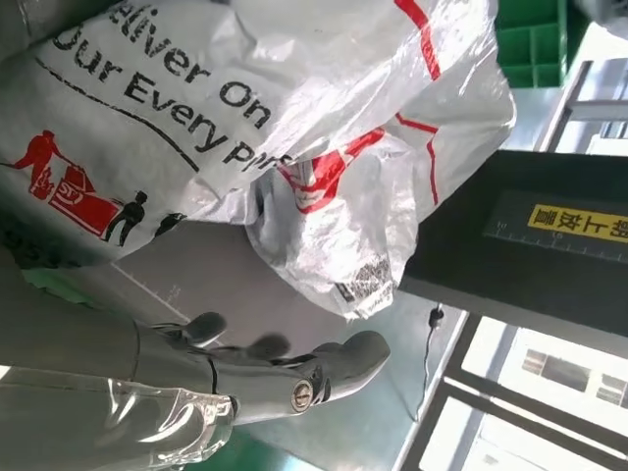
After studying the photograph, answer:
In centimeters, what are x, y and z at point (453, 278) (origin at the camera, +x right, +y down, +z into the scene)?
(10.6, 3.3, 33.5)

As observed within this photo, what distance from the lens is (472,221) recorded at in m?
0.356

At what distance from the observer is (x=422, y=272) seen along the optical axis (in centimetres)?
34.9

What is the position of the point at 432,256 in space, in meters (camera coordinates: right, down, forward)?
(0.095, 0.017, 0.353)

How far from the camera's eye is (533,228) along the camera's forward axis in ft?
1.083

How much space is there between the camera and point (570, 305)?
290mm

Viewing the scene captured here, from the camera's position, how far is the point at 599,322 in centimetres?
27.9

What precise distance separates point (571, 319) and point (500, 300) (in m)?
0.042

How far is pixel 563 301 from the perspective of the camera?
29.4 centimetres

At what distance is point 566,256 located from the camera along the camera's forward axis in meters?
0.309

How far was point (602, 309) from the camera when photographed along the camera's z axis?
0.281 m

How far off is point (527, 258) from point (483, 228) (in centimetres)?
4.1

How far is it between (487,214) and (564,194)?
5.4cm

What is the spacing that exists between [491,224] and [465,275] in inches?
1.90

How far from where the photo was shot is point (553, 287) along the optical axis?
0.988ft

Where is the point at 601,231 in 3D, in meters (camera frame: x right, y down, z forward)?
(0.197, -0.003, 0.309)
